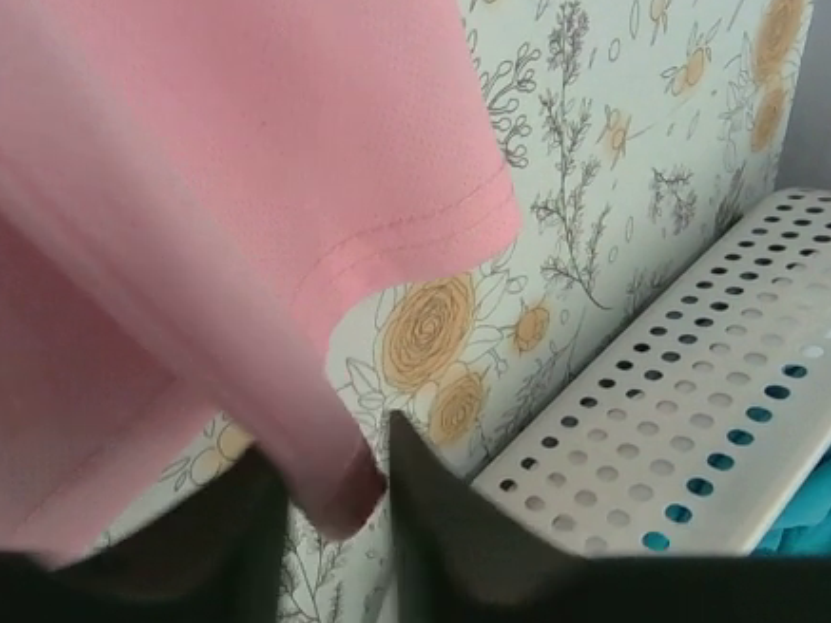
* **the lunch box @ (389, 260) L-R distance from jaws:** Lunch box not visible
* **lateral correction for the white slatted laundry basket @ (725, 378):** Right
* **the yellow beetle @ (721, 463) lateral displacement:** No yellow beetle in view
